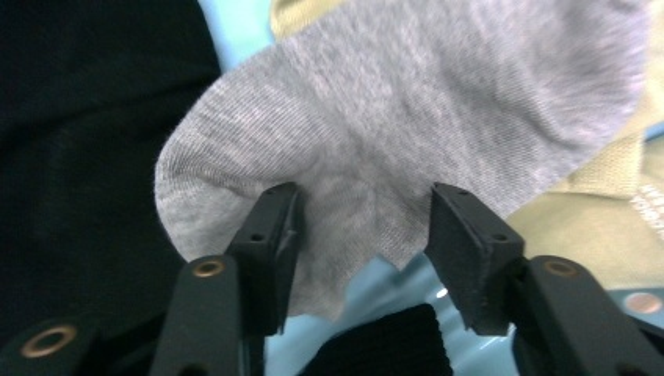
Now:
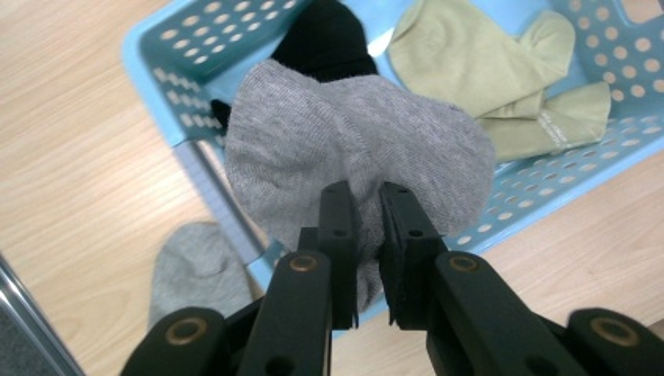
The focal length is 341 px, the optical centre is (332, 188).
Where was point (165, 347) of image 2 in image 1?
on the gripper
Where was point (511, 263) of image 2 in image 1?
out of view
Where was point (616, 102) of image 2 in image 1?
out of view
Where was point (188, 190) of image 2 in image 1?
out of view
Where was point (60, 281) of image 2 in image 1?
out of view
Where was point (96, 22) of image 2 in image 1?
out of view
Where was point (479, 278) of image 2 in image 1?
on the gripper
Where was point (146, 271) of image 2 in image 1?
out of view
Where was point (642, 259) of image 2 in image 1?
out of view
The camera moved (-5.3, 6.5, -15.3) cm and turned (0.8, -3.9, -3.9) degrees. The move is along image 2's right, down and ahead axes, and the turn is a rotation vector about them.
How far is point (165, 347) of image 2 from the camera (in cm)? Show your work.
Match in image 1: it moves with the camera, so can't triangulate
Depth by eye ≈ 5.2 cm
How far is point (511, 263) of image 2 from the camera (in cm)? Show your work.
Match in image 1: out of view, so can't triangulate
Depth by eye ≈ 29.0 cm
